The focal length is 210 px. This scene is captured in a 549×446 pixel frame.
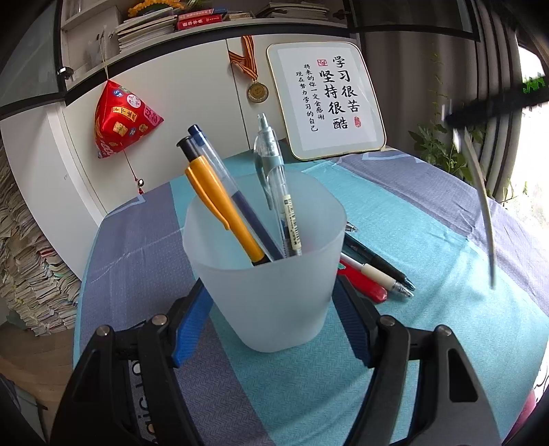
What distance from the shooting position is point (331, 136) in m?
0.33

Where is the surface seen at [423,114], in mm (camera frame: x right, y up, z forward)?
(538, 400, 545)

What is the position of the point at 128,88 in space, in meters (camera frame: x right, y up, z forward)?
(-0.384, 0.353, 0.359)

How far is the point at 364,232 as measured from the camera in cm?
20.0

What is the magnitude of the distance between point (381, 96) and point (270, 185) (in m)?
0.90

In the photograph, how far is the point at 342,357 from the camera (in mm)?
113

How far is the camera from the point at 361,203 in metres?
0.24

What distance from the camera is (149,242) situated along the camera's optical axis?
0.24 meters

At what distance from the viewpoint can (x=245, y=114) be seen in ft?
1.86

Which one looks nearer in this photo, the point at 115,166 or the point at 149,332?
the point at 149,332

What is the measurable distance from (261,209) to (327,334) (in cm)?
9.6

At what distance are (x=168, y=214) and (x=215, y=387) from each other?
24.7 cm

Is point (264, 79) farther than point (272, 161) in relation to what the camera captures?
Yes

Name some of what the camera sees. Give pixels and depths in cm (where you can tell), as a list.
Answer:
- clear pen [278,192]
- framed calligraphy board [326,100]: 31.7 cm
- orange pen [220,206]: 10.3 cm
- dark blue pen [237,202]: 11.0 cm
- frosted plastic cup [271,274]: 7.0 cm
- red ornament [120,120]: 31.6 cm

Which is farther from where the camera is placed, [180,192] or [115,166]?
[115,166]

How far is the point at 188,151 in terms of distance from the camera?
96 millimetres

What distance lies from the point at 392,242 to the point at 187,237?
0.18 metres

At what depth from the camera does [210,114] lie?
52.0 cm
